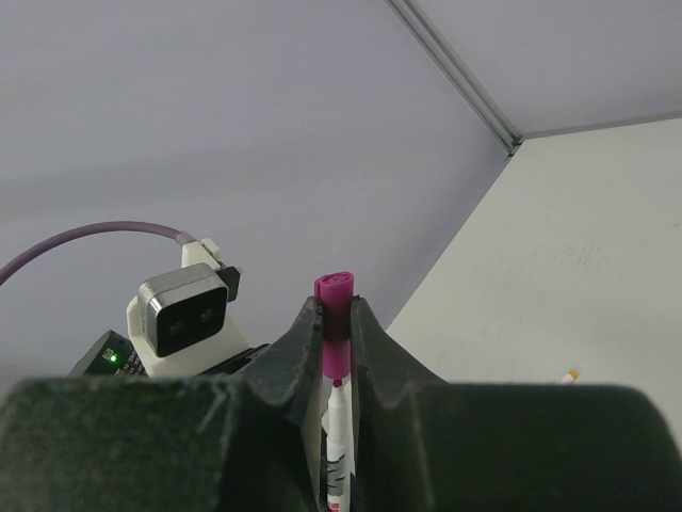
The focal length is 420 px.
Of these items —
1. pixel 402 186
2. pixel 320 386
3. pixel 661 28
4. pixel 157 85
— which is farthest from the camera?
pixel 402 186

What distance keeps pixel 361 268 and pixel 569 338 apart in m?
0.406

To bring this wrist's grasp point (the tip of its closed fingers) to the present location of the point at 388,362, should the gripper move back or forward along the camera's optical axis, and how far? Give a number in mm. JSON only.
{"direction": "back", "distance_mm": 61}

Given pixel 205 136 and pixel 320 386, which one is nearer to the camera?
pixel 320 386

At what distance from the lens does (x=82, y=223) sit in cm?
61.7

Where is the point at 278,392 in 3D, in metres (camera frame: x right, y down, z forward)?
(-0.011, 0.022, 0.069)

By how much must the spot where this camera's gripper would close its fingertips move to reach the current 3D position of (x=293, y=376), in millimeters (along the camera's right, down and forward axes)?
(-8, 5, -69)

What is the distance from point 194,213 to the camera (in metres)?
0.676

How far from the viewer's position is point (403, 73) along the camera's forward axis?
769 millimetres

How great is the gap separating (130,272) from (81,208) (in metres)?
0.118

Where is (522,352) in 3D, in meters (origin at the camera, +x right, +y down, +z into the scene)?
(0.221, 0.115, 0.507)

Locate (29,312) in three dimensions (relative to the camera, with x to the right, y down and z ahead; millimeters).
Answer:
(-467, 79, 612)

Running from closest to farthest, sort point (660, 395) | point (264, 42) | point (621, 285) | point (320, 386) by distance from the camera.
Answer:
point (320, 386), point (660, 395), point (621, 285), point (264, 42)

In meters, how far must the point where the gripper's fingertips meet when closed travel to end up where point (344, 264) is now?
0.639

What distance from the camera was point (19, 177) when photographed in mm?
580

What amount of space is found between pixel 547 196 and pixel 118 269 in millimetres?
686

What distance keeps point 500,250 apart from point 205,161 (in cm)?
49.5

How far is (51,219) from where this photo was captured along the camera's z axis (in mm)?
602

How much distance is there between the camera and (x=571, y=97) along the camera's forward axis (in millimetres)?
676

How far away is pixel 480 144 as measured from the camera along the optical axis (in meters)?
0.857

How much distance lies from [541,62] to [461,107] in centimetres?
18.6

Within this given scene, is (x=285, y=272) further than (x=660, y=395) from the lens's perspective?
Yes

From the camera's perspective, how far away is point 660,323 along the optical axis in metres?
0.411

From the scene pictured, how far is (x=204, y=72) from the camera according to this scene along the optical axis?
64.6 centimetres

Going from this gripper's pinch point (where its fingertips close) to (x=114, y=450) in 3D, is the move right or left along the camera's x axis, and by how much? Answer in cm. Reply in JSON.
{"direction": "left", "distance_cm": 1.6}

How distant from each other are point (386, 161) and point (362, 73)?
0.533 ft

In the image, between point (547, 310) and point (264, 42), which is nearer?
point (547, 310)
